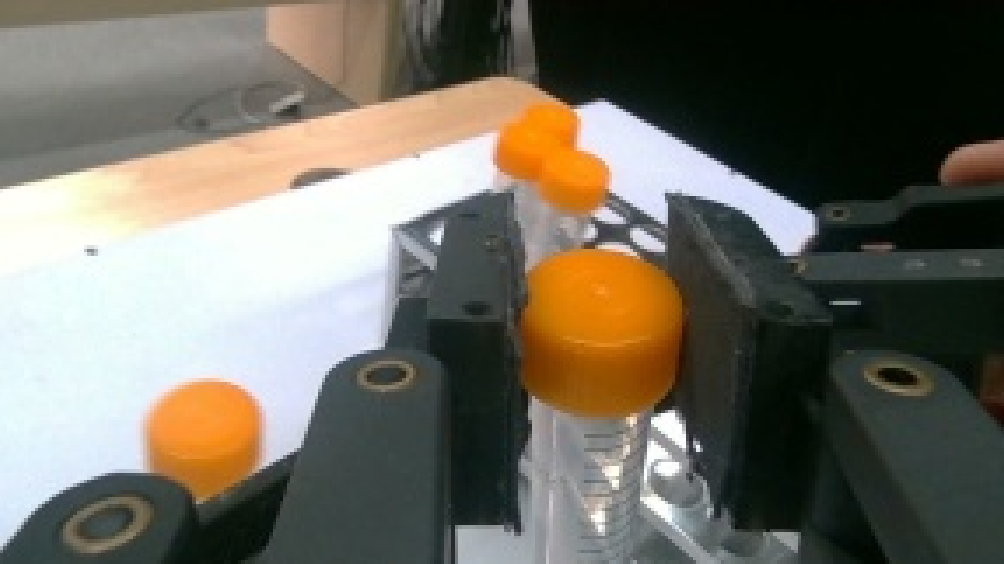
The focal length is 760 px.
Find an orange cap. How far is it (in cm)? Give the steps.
Pixel: (603, 310)
Edge pixels: (601, 250), (601, 415)
Apparent span = 415 - 250 = 165 px
Actual span: about 2.0 cm
Distance from the camera = focal length * actual span / apparent span = 760 * 2.0 / 165 = 9.2 cm
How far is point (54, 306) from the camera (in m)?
0.32
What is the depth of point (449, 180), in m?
0.47
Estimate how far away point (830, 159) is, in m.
1.13
